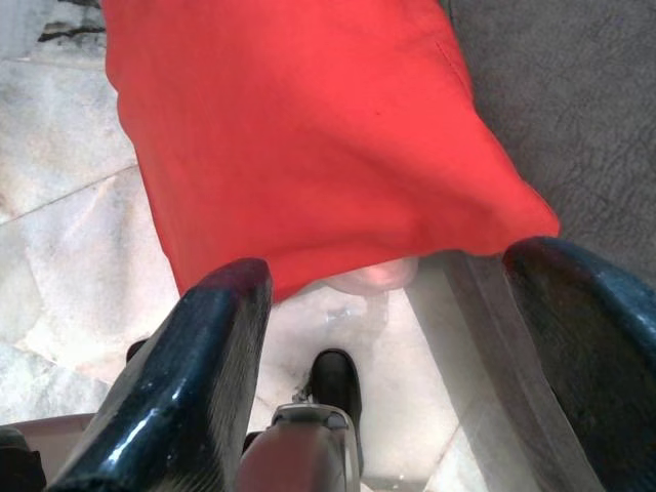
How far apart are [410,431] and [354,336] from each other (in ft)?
0.524

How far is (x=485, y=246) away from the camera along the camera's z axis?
19.0cm

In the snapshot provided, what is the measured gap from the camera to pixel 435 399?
23.82 inches

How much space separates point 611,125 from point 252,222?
0.195m

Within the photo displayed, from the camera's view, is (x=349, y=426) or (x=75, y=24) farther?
(x=75, y=24)

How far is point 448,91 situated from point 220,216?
0.172m

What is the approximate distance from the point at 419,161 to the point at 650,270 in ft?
0.356

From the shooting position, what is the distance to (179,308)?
0.069 metres

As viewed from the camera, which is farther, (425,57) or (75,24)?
(75,24)

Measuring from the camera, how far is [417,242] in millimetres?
214

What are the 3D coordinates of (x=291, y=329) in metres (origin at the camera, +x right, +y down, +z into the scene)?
(-0.057, 0.132, 0.635)

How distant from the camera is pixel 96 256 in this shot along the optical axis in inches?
26.72

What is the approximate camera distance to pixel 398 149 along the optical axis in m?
0.178

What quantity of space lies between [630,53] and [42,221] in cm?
81.1

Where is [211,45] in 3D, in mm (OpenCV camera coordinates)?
(-67, -114, 234)

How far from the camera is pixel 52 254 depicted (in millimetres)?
689

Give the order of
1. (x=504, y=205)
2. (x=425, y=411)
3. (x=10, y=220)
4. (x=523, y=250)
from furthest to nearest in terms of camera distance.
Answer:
1. (x=10, y=220)
2. (x=425, y=411)
3. (x=504, y=205)
4. (x=523, y=250)

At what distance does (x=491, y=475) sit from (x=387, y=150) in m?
0.594

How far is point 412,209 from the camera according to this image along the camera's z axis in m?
0.194

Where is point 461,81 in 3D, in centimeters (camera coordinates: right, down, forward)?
(5.9, -7.2, 17.9)

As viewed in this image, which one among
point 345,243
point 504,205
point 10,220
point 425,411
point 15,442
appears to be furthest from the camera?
point 10,220

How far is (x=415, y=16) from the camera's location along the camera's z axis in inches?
7.60
